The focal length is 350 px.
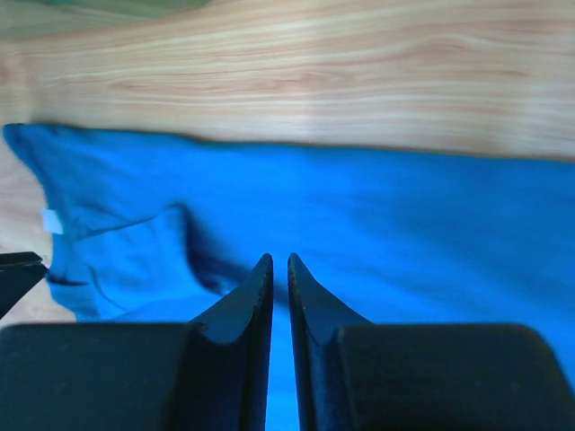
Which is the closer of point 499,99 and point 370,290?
point 499,99

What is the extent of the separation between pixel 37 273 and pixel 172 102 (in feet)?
0.605

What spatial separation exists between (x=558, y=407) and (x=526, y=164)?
5.47 inches

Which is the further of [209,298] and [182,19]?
[209,298]

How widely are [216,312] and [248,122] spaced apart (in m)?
0.144

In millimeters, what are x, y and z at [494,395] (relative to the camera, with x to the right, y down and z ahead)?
(18, 16, 29)

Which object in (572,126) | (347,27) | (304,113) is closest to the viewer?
(572,126)

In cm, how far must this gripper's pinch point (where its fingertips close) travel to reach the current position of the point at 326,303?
6.0

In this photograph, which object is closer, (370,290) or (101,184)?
(370,290)

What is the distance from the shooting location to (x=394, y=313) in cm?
18.6

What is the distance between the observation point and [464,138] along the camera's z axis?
0.150 meters

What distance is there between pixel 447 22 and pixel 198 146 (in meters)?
0.154

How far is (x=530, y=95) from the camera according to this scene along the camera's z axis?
0.134m

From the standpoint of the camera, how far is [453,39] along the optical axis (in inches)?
5.60

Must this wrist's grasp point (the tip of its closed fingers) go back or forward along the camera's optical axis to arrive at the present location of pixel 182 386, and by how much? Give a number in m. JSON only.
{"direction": "back", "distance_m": 0.111}

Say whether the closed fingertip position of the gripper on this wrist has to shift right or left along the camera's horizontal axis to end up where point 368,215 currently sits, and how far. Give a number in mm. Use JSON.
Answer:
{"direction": "right", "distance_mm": 45}

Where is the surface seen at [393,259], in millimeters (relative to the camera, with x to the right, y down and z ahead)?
(57, 24, 179)

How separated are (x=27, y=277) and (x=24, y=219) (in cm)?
15.6

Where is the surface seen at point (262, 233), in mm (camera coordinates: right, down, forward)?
(-13, 13, 218)

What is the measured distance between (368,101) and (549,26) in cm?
7.1

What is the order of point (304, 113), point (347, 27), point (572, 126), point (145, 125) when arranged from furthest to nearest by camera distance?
1. point (145, 125)
2. point (304, 113)
3. point (347, 27)
4. point (572, 126)

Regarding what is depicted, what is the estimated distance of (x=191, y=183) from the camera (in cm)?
23.8

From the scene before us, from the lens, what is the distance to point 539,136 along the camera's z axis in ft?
0.447

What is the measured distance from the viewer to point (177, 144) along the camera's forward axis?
0.234 m

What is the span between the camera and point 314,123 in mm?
184

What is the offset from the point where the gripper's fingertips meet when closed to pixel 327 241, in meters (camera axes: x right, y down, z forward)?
(0.026, -0.005, 0.048)

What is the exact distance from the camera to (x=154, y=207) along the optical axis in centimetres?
26.5
